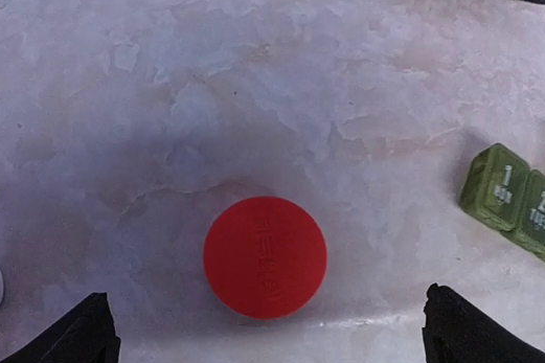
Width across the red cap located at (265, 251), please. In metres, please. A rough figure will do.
roughly 0.05 m
